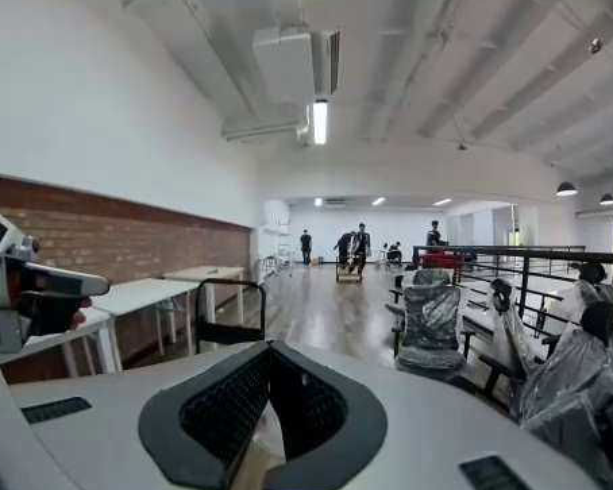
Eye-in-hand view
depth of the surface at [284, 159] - 453.5 centimeters
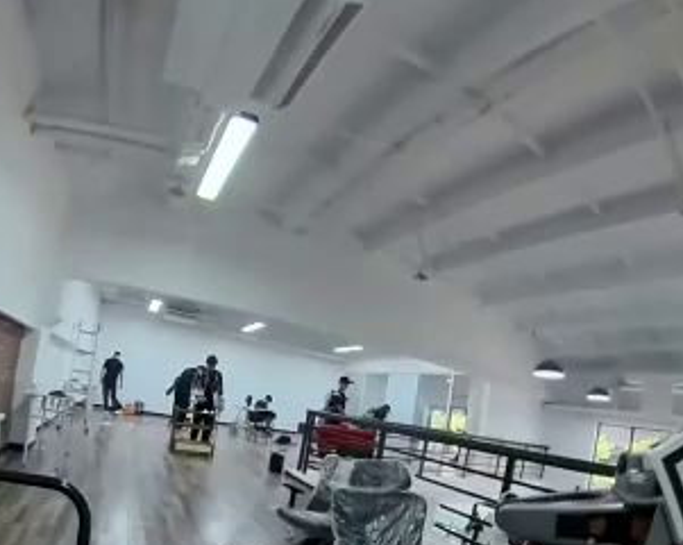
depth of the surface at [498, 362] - 636.7 centimeters
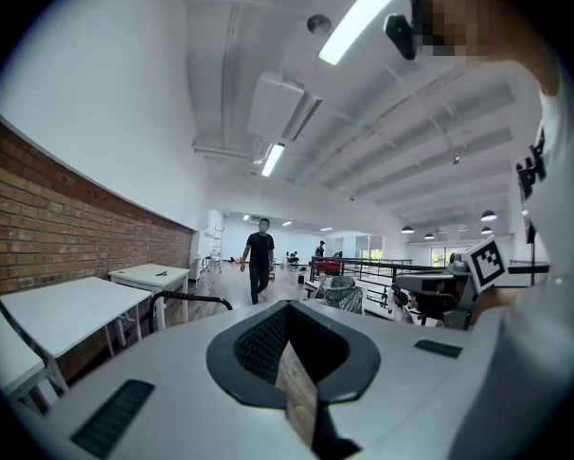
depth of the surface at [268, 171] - 305.8 centimeters
